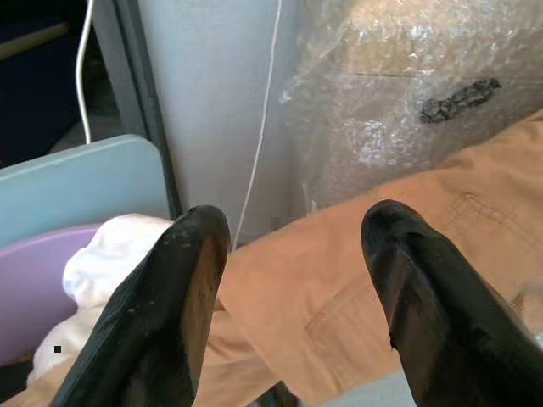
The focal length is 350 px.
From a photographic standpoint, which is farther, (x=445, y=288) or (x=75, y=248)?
(x=75, y=248)

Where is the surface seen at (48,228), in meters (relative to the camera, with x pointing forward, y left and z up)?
(0.422, 0.279, -0.034)

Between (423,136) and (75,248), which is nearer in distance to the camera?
(423,136)

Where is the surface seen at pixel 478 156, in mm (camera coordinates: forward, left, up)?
(225, -135, 29)

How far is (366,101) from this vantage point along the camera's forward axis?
275 millimetres

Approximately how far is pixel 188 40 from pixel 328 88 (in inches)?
24.13

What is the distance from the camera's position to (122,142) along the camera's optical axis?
1.484 ft

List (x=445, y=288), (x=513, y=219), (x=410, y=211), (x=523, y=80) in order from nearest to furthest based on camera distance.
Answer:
(x=445, y=288), (x=410, y=211), (x=513, y=219), (x=523, y=80)

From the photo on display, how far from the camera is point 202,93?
0.848 meters

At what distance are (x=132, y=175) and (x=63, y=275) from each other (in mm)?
152

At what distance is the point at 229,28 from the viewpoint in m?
0.764

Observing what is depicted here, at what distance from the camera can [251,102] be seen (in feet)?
2.830

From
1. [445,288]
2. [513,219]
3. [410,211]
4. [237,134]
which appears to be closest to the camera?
[445,288]

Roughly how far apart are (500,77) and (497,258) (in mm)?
142

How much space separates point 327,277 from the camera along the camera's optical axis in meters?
0.203

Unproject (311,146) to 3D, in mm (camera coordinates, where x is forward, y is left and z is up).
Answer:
(329, -36, 53)

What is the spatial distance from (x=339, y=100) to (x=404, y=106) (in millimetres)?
51

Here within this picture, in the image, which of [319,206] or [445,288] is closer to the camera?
[445,288]

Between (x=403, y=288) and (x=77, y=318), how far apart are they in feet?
1.229

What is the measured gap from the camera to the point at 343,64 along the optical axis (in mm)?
267

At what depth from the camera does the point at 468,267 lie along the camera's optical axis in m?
0.067

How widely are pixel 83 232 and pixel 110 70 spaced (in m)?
0.495

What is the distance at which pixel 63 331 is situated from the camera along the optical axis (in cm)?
34.3
